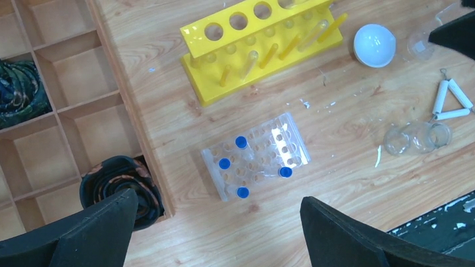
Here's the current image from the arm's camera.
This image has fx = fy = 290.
**Question:** Measured from the gripper's fingertips, which is farther: the yellow stand at (233, 41) or the wooden tray at (8, 175)?
A. the wooden tray B. the yellow stand
**Answer:** A

**Question:** which way from the jaws is the small blue-capped tube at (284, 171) in the image, right or left?
A. right B. left
**Answer:** A

**Question:** The yellow stand at (233, 41) won't move. To reach it, does the small blue-capped tube go up or down in the image?
A. up B. down
**Answer:** A

